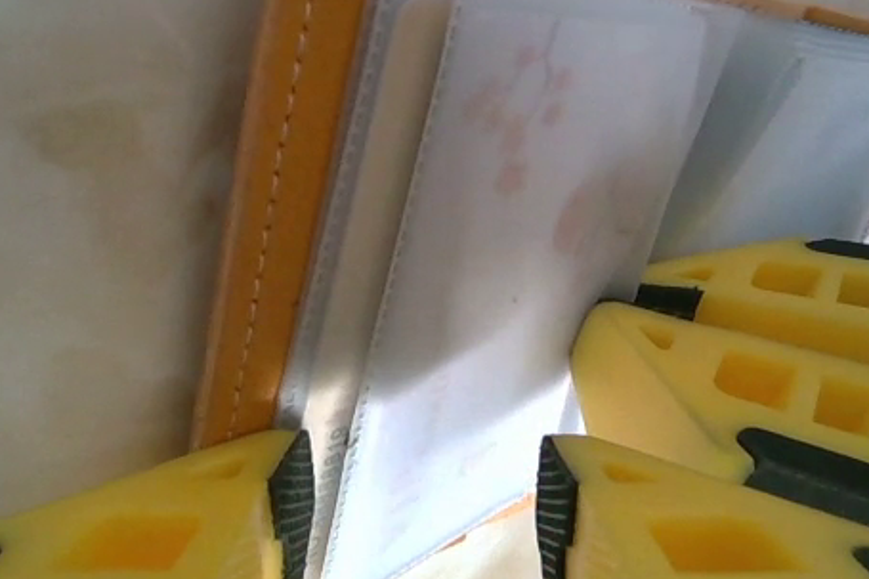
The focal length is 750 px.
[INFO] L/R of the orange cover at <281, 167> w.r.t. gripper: left
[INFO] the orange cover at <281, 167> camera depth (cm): 7.5
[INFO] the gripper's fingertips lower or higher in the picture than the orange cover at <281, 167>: lower
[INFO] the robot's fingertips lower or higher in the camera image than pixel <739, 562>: higher
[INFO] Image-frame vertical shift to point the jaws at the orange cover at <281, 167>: up
